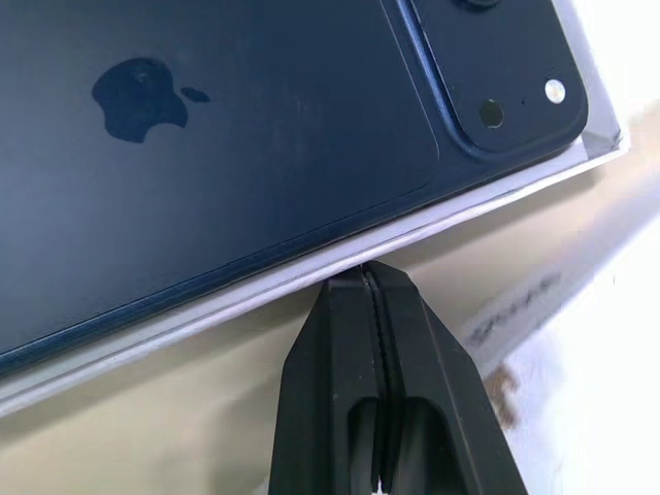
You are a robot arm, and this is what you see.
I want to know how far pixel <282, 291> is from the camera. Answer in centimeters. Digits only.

8.4

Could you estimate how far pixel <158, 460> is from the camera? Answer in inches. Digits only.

3.7

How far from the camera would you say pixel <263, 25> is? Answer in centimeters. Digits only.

8.3

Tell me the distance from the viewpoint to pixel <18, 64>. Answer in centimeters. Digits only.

7.5

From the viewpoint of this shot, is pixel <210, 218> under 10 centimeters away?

Yes.

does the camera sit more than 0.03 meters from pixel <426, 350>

Yes.

